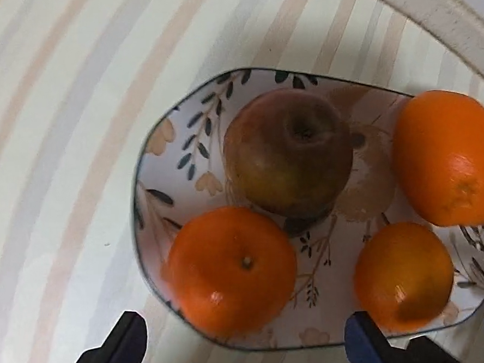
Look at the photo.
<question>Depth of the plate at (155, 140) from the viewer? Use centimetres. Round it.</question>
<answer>Depth: 16 cm.</answer>
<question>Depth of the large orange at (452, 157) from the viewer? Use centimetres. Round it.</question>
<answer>Depth: 15 cm.</answer>
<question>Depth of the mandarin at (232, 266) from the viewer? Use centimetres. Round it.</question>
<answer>Depth: 14 cm.</answer>
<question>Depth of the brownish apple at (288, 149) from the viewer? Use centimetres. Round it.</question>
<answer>Depth: 14 cm.</answer>
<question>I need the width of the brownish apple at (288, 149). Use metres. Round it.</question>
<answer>About 0.06 m across.</answer>
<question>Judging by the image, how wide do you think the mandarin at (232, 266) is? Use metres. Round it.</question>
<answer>roughly 0.06 m</answer>
